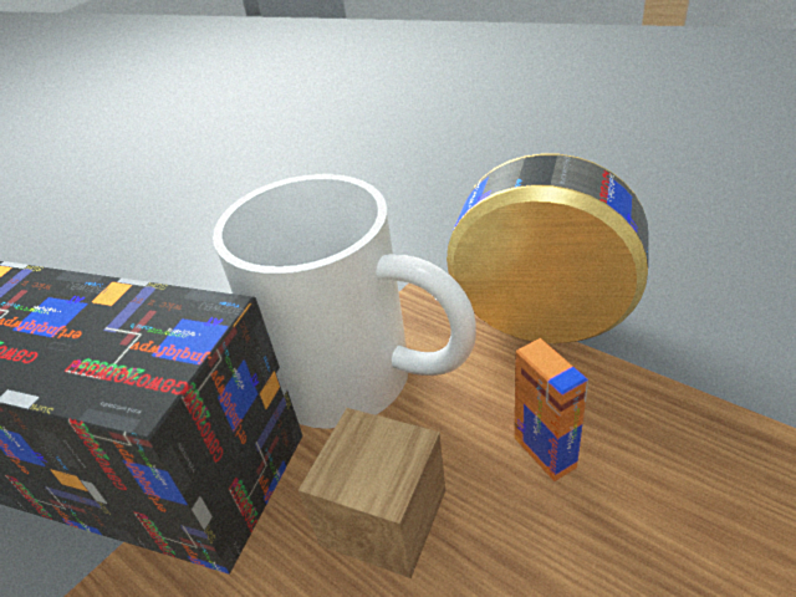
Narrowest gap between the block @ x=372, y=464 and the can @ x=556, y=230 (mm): 82mm
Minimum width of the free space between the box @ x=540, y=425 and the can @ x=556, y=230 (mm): 46mm
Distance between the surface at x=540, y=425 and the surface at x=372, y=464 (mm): 65mm
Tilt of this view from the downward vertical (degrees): 50 deg
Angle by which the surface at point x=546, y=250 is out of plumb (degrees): 0 deg
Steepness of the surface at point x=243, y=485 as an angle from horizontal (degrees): 90 deg
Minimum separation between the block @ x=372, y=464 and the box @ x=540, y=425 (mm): 36mm
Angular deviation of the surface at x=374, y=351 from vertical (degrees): 0 deg
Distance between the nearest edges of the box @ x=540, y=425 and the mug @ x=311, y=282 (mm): 20mm
